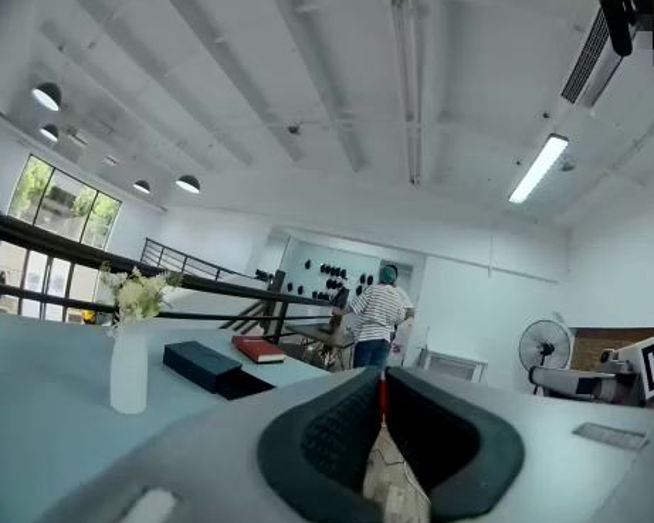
Checking: how far is the box at x=202, y=364 from the spot at x=484, y=172?
Answer: about 3.84 m
quick check: the box at x=202, y=364 or the spot at x=254, y=194 closer to cam?
Answer: the box at x=202, y=364
Measure how much further back the spot at x=196, y=217 is relative to the spot at x=471, y=362.
Answer: about 3.68 m
